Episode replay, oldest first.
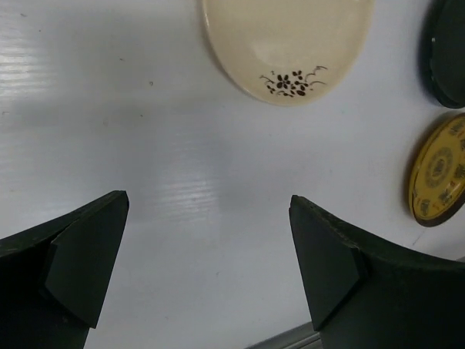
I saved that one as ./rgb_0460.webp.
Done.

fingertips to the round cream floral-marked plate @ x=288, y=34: 16.5 centimeters
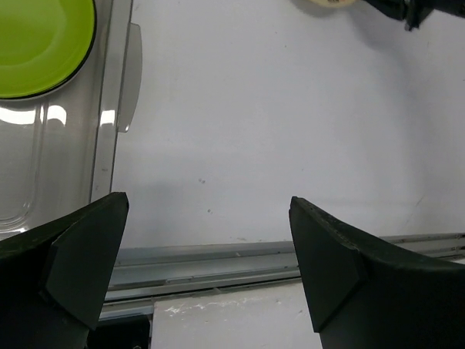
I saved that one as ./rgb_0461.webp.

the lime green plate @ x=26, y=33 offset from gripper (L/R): left 17.2 centimeters
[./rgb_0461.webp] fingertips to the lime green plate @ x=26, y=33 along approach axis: 18.6 centimeters
